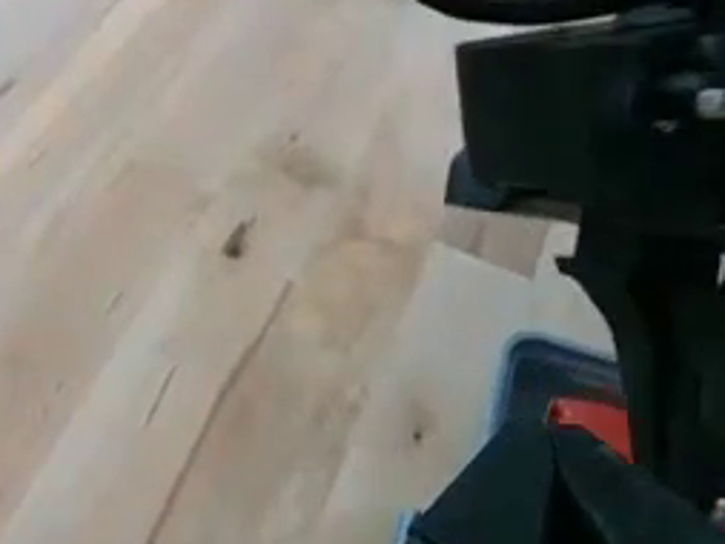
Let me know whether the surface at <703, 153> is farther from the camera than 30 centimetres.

no

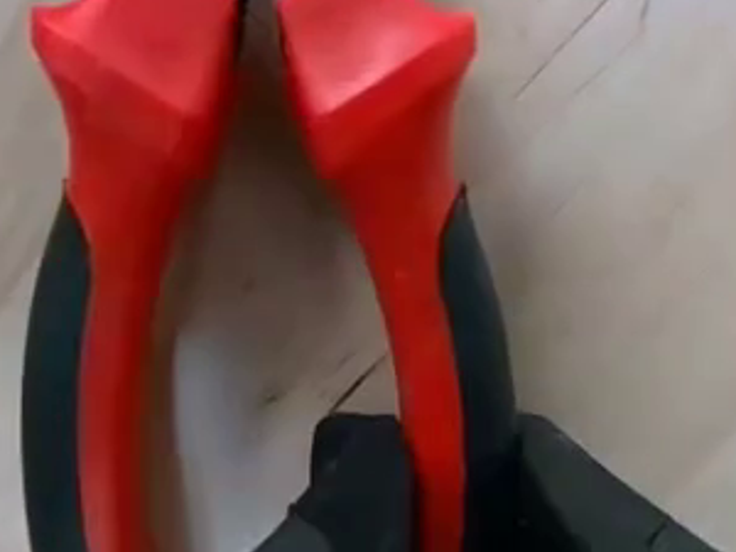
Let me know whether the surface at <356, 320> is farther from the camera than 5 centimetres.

yes

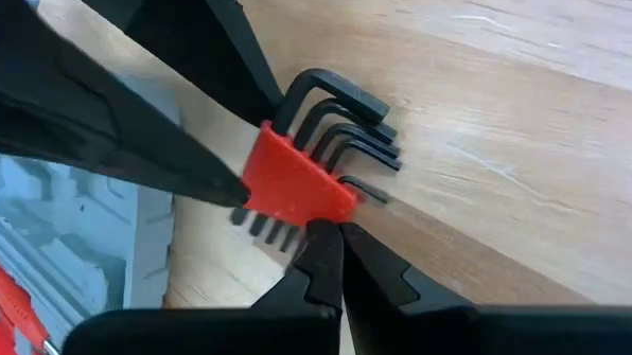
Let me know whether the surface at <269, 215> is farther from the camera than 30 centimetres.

no

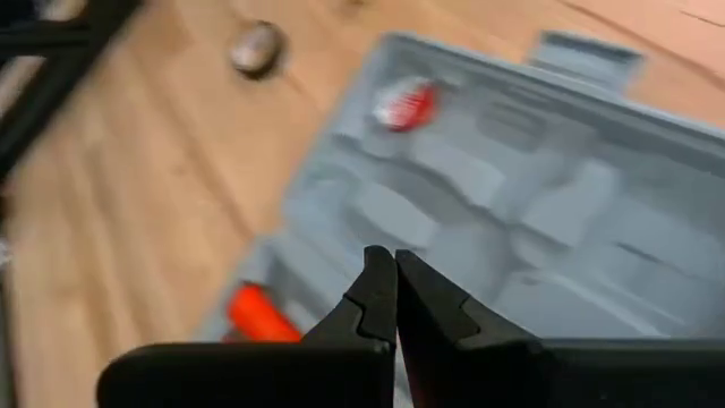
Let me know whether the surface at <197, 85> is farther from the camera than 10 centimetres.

yes

